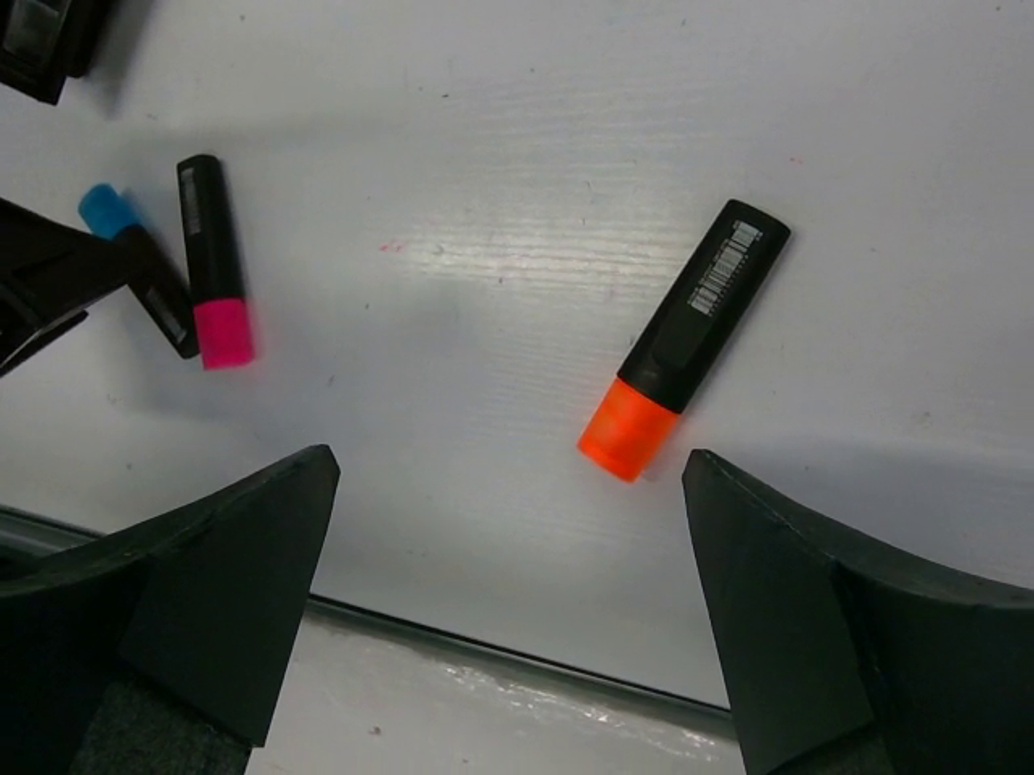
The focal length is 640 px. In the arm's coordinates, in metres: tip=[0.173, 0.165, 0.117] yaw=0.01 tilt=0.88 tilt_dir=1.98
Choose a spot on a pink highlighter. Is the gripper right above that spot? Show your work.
Pink highlighter: pixel (214, 259)
Where the gripper would land: (623, 417)
Error right in the image ≈ -0.204 m
Error up in the image ≈ 0.067 m
Image right, in the arm's axes = (cos(yaw), sin(yaw)) = (cos(0.01), sin(0.01)) = (1.000, 0.010)
Image up, in the arm's axes = (-sin(yaw), cos(yaw)) = (-0.010, 1.000)
Move = error right × image right + error up × image up = -0.204 × (1.000, 0.010) + 0.067 × (-0.010, 1.000) = (-0.205, 0.065) m
New position = tip + move = (0.173, 0.165) + (-0.205, 0.065) = (-0.032, 0.230) m
Length of the move = √((-0.205)² + 0.065²) = 0.215 m
Lined up (within 0.02 m)? 0.215 ≥ 0.02, so no
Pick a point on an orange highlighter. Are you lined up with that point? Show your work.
Orange highlighter: pixel (672, 356)
Where the gripper would land: (623, 417)
Error right in the image ≈ 0.017 m
Error up in the image ≈ 0.023 m
Image right, in the arm's axes = (cos(yaw), sin(yaw)) = (cos(0.01), sin(0.01)) = (1.000, 0.010)
Image up, in the arm's axes = (-sin(yaw), cos(yaw)) = (-0.010, 1.000)
Move = error right × image right + error up × image up = 0.017 × (1.000, 0.010) + 0.023 × (-0.010, 1.000) = (0.017, 0.023) m
New position = tip + move = (0.173, 0.165) + (0.017, 0.023) = (0.190, 0.188) m
Length of the move = √(0.017² + 0.023²) = 0.029 m
Lined up (within 0.02 m)? 0.029 ≥ 0.02, so no
